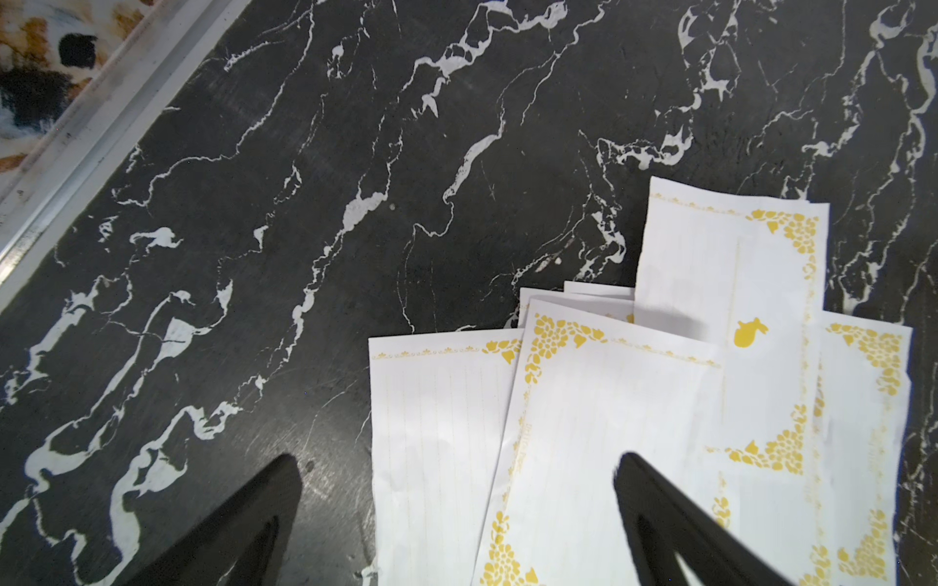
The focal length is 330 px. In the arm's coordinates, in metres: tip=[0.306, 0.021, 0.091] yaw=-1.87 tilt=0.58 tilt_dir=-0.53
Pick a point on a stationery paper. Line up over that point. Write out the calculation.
Stationery paper: pixel (441, 377)
Going straight down, the gripper lands at: (437, 402)
Gap right in the image ~ 0.002 m
Gap up in the image ~ 0.012 m
Image right, in the arm's axes = (cos(yaw), sin(yaw)) = (cos(-1.87), sin(-1.87)) = (-0.295, -0.956)
Image up, in the arm's axes = (-sin(yaw), cos(yaw)) = (0.956, -0.295)
Move = gap right * image right + gap up * image up = 0.002 * (-0.295, -0.956) + 0.012 * (0.956, -0.295) = (0.011, -0.005) m
Target = tip + move = (0.306, 0.021) + (0.011, -0.005) = (0.317, 0.016) m
Distance to move = sqrt(0.011**2 + (-0.005)**2) = 0.012 m
Lined up before moving (within 0.02 m)? 0.012 < 0.02, so yes
